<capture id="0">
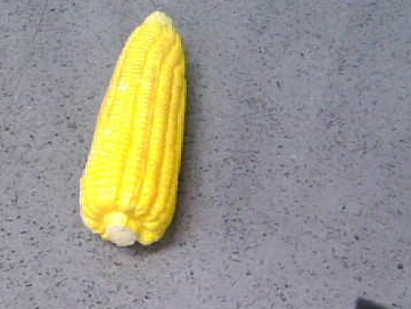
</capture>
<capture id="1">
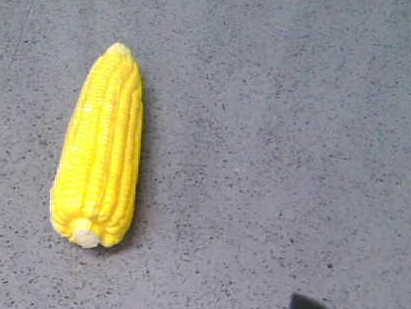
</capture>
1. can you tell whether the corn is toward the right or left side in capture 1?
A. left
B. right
A
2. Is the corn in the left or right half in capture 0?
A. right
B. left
B
